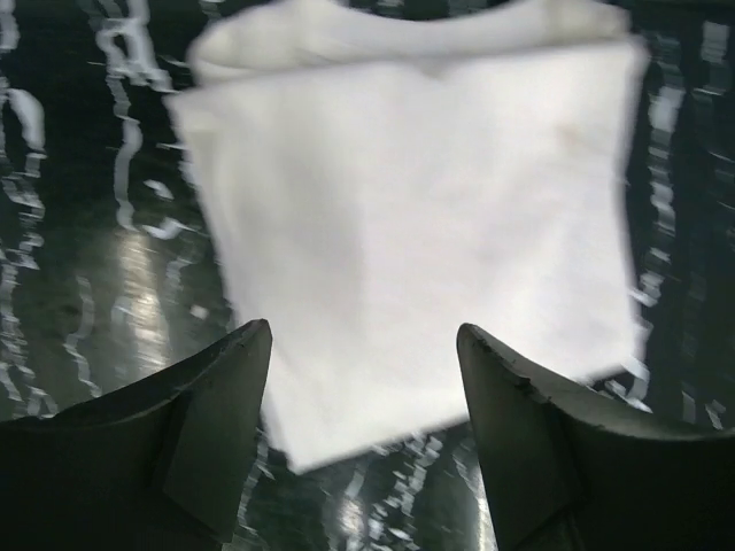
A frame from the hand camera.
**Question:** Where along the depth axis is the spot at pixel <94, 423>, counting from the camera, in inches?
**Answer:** roughly 2.6 in

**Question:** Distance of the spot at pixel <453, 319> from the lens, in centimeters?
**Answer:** roughly 25.4 cm

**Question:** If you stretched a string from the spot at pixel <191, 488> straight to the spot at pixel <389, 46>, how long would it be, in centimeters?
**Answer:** roughly 22.8 cm

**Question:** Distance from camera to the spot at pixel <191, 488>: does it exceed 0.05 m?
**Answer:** yes

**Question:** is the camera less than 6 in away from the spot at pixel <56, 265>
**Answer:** no

